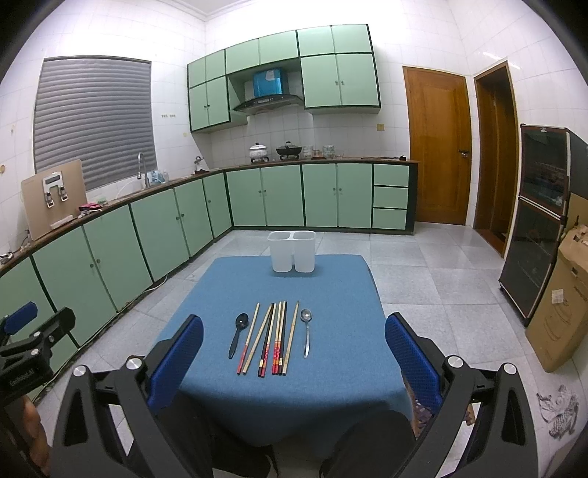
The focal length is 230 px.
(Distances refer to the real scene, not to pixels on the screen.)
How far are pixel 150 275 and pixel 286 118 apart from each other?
2.38m

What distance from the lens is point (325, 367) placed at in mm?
405

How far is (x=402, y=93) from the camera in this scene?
1.98 meters

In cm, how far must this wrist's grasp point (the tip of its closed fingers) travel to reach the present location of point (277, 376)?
33.9

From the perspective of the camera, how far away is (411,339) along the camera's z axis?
8.7 centimetres

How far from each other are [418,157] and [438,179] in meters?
0.39

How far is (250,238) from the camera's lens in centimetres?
248.1

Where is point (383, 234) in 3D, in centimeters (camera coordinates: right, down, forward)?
(95.2, -17.4, 229.2)

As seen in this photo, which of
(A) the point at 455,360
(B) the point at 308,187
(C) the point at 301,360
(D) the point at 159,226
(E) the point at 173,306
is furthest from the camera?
(B) the point at 308,187

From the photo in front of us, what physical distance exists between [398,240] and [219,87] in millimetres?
2728

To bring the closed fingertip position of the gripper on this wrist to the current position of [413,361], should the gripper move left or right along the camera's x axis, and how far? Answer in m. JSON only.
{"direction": "right", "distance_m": 0.051}

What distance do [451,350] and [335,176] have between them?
6.125ft

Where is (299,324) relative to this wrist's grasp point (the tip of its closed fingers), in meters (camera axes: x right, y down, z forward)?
(0.011, 0.144, 0.397)

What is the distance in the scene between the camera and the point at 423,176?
93.10 inches

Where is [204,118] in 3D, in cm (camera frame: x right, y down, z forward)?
(-113.8, -166.6, 234.9)

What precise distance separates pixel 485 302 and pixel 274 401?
155.5cm

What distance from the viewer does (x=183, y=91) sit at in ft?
7.07

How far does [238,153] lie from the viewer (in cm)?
290.0

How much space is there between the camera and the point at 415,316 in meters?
1.15

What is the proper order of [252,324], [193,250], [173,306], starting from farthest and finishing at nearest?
[193,250] > [173,306] > [252,324]

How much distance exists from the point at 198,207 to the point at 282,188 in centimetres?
91.9

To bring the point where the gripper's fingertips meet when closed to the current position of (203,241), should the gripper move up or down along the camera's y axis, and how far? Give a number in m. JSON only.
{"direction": "up", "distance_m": 0.125}

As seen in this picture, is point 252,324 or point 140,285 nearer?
point 252,324

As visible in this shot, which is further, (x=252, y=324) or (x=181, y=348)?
(x=252, y=324)

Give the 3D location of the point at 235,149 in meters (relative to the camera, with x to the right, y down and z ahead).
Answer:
(-0.833, -1.425, 2.880)

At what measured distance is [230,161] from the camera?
117.43 inches

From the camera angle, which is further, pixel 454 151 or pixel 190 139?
pixel 190 139
